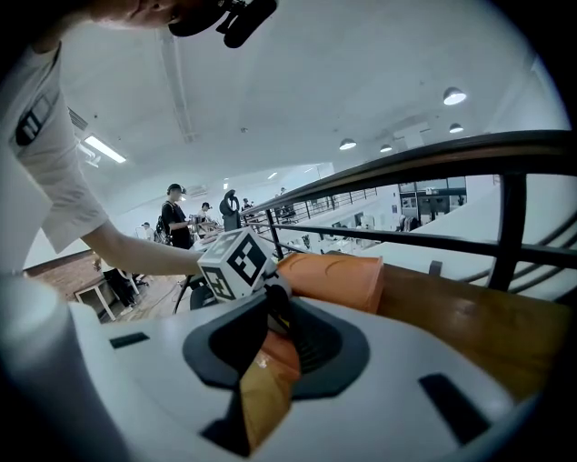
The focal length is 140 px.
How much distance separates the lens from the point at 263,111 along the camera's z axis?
2661 mm

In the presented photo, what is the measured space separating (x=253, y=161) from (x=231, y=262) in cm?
465.0

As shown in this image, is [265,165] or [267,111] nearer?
[267,111]

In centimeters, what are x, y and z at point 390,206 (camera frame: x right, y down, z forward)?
(488.8, -115.9, 572.6)

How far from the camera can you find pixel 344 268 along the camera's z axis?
0.29 metres

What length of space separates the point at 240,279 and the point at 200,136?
13.794 feet

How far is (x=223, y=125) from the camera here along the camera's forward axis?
8.890 ft

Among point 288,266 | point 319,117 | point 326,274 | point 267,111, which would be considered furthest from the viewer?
point 319,117

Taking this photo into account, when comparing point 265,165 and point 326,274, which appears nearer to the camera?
point 326,274

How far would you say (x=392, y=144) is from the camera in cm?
414.5

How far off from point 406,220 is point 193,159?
8.58 m

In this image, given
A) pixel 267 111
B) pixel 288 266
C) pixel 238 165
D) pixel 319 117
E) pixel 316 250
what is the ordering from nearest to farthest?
pixel 288 266, pixel 267 111, pixel 319 117, pixel 238 165, pixel 316 250

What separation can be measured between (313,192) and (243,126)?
12.128 feet

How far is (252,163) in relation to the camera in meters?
4.09

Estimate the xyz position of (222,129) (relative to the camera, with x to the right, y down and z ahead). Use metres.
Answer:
(-1.660, -2.593, 2.805)

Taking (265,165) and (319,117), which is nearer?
(319,117)

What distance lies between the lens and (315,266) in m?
0.33

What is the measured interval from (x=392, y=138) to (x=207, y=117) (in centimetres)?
618.4

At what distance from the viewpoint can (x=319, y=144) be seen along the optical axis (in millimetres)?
4359

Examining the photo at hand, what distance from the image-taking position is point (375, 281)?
21.6cm

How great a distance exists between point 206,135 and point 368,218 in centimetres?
740.4

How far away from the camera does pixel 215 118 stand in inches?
94.98

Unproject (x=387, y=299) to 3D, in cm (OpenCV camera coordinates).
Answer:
(22.8, 15.6, 25.8)
